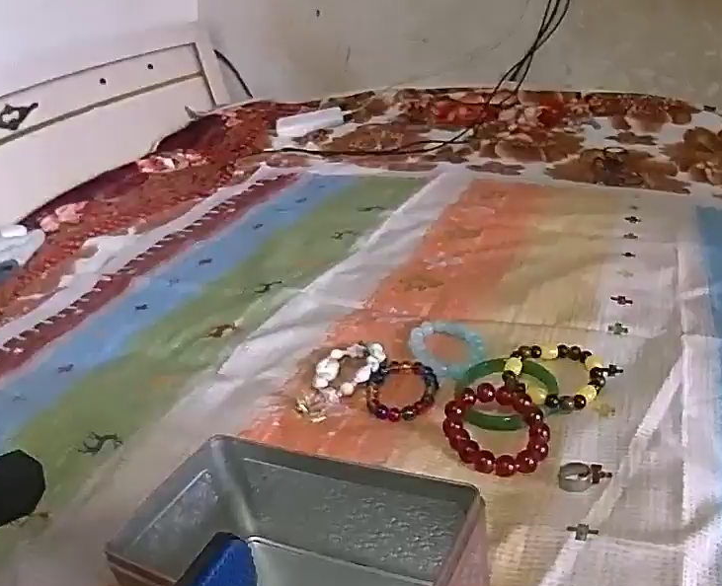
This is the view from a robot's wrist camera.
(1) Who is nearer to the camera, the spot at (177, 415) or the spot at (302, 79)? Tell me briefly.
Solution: The spot at (177, 415) sits closer.
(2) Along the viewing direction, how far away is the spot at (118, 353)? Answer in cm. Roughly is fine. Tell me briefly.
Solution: Around 53cm.
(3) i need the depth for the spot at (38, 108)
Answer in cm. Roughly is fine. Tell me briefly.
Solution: 106cm, roughly.
